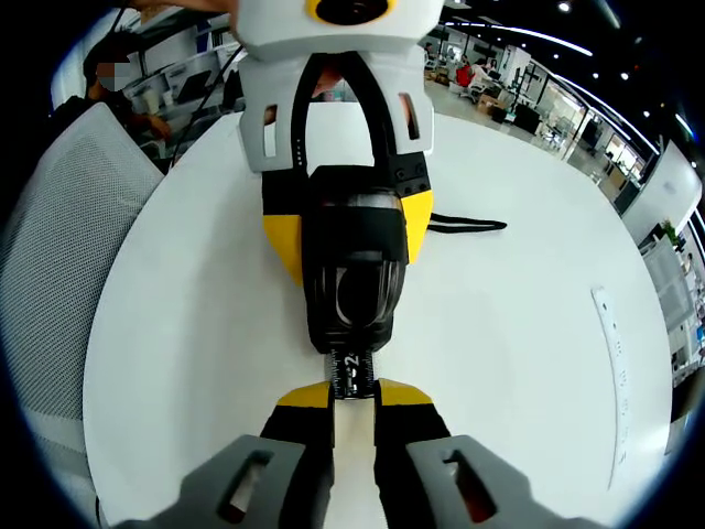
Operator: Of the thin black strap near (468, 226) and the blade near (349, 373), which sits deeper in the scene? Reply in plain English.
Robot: The thin black strap is more distant.
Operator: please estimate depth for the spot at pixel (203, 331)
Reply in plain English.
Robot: 13.0 cm from the camera.
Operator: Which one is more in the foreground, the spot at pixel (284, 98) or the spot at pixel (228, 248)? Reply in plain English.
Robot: The closer one is the spot at pixel (284, 98).
